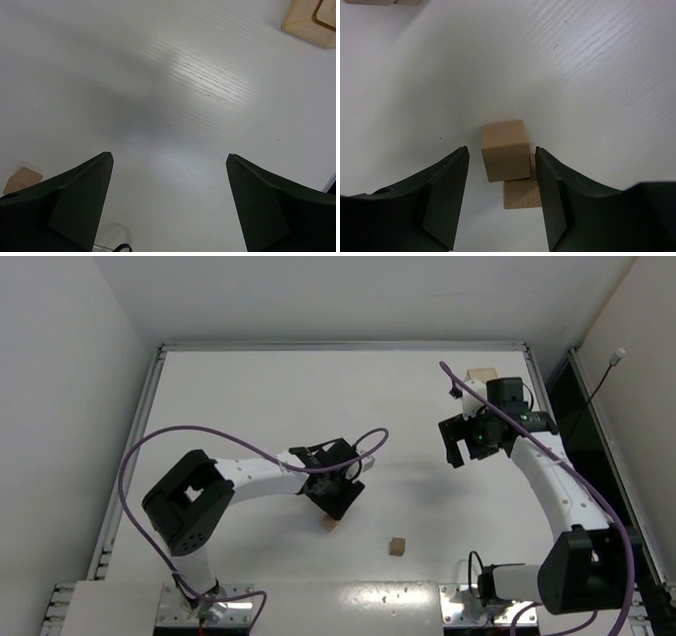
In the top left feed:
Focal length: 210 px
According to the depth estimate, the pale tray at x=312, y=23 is 20.2 centimetres from the camera.
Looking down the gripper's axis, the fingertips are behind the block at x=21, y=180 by 4.9 centimetres.
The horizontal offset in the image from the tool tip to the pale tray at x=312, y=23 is 14.3 centimetres right.
